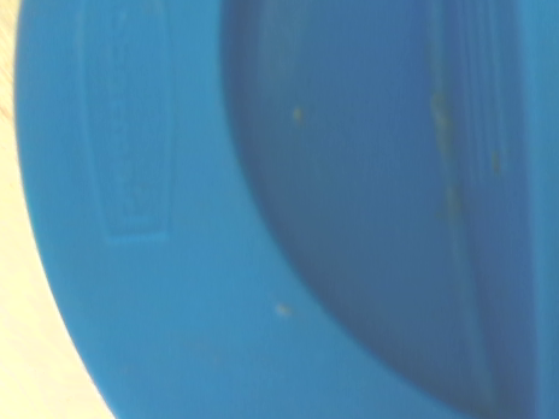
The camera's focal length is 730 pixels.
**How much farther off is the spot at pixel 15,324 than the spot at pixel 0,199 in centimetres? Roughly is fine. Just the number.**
8

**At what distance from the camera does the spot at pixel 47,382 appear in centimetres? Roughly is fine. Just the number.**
50

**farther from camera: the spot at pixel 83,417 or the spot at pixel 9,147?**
spot at pixel 83,417

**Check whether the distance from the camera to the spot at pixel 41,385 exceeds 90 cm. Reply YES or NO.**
NO

